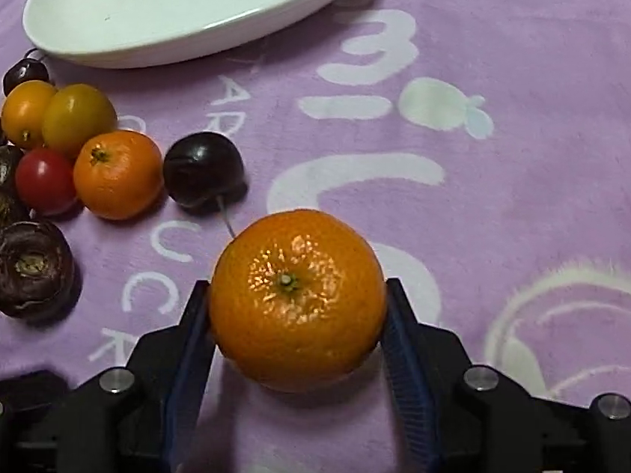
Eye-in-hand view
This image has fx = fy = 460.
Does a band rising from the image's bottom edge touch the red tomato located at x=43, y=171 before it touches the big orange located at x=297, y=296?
no

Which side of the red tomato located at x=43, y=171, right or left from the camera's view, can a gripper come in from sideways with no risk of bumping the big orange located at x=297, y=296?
left

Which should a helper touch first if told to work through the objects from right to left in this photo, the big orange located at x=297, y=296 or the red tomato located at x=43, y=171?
the big orange

